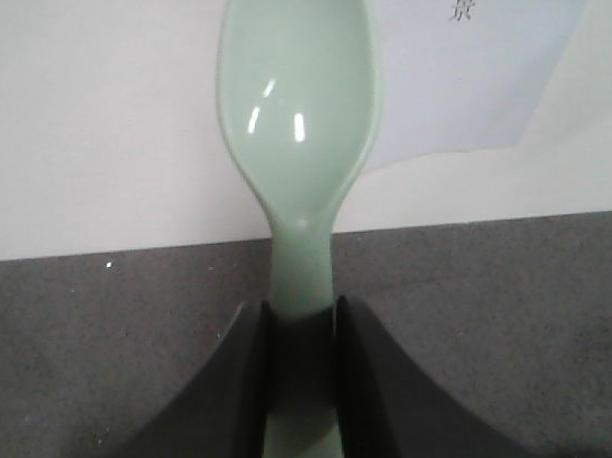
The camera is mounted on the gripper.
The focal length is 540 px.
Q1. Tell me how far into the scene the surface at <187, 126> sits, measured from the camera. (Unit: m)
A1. Somewhere near 0.495 m.

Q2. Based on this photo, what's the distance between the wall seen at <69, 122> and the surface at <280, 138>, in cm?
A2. I'd say 42.0 cm.

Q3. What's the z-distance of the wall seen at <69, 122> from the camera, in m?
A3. Maybe 0.475 m.

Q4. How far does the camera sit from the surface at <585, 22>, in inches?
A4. Around 18.7 in.

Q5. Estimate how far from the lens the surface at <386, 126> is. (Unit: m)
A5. About 0.514 m.

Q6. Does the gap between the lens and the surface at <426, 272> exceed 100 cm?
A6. no

